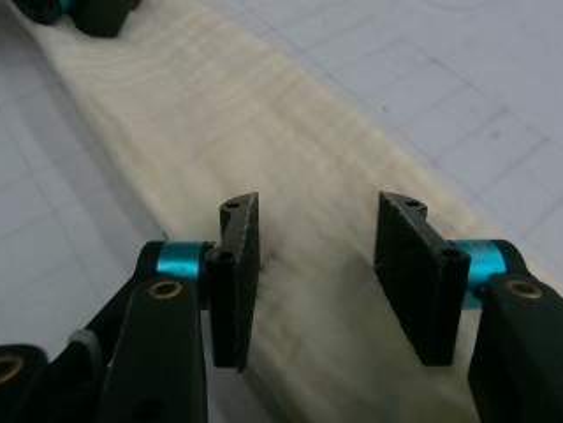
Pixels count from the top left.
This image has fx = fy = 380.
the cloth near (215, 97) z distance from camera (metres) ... 0.150
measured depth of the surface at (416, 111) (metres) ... 0.156
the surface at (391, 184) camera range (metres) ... 0.117
